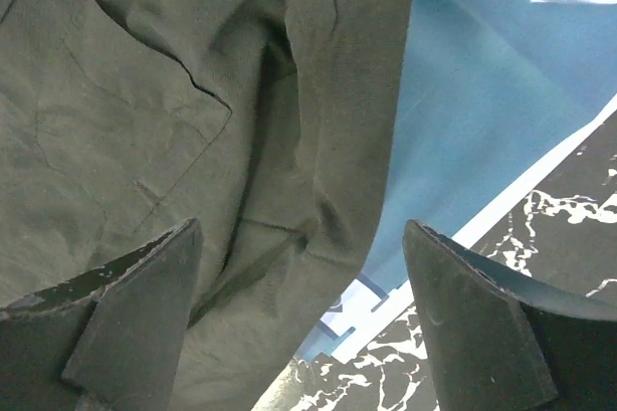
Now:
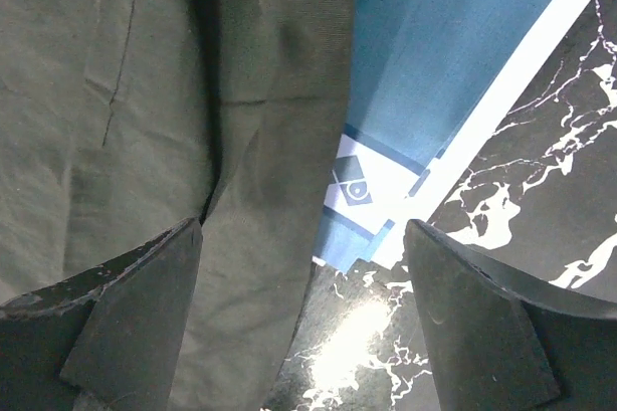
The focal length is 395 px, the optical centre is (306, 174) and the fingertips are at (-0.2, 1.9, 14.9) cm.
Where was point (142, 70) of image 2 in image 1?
[194, 192]
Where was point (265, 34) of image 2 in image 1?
[294, 182]
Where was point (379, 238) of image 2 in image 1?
[341, 339]
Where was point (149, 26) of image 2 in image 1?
[213, 167]
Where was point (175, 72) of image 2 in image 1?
[222, 200]
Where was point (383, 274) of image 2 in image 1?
[338, 367]
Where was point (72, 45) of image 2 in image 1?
[129, 151]
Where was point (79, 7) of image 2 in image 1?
[147, 128]
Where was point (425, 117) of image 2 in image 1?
[393, 260]
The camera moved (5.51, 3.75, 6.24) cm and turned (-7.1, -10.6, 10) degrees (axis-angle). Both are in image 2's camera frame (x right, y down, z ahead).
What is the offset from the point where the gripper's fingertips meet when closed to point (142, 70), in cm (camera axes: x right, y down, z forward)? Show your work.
In image 1: (194, 192)
Lens distortion: small
Corrected for the turn = (194, 192) rotated by (7.1, 10.6, -10) degrees = (270, 156)
Disparity in x = 270 - 142 = 128 px
Pixels from centre = 270 - 306 = -36 px
Depth = (focal length * move right - pixels from centre * move ahead) / disparity = (395 * 5.51 - (-36) * 6.24) / 128 = (2176.45 - (-224.64)) / 128 = 2401.09 / 128 = 18.8 cm
Right of the camera = (x - centre x) * depth / focal length = (142 - 306) * 18.8 / 395 = -7.8 cm
Down from the camera = (y - centre y) * depth / focal length = (70 - 174) * 18.8 / 395 = -4.9 cm
From the fingertips = (right, down, depth) - fingertips = (-7.8, -4.9, 18.8) - (-0.2, 1.9, 14.9) = (-7.6, -6.8, 3.9) cm
Between the fingers? no
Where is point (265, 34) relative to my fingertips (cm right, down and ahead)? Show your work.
In image 1: (294, 182)
Lens distortion: small
Corrected for the turn = (294, 182) rotated by (7.1, 10.6, -10) degrees = (365, 128)
Disparity in x = 365 - 265 = 100 px
Pixels from centre = 365 - 306 = 59 px
Depth = (focal length * move right - pixels from centre * move ahead) / disparity = (395 * 5.51 - 59 * 6.24) / 100 = (2176.45 - 368.16) / 100 = 1808.29 / 100 = 18.1 cm
Right of the camera = (x - centre x) * depth / focal length = (265 - 306) * 18.1 / 395 = -1.9 cm
Down from the camera = (y - centre y) * depth / focal length = (34 - 174) * 18.1 / 395 = -6.4 cm
From the fingertips = (right, down, depth) - fingertips = (-1.9, -6.4, 18.1) - (-0.2, 1.9, 14.9) = (-1.7, -8.3, 3.2) cm
Between the fingers? no
